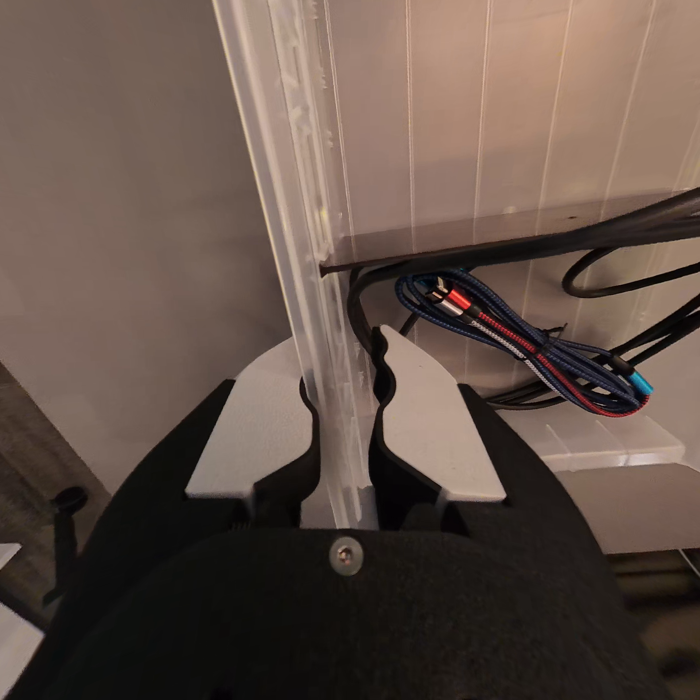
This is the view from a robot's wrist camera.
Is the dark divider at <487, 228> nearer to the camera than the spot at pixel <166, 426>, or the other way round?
The dark divider at <487, 228>
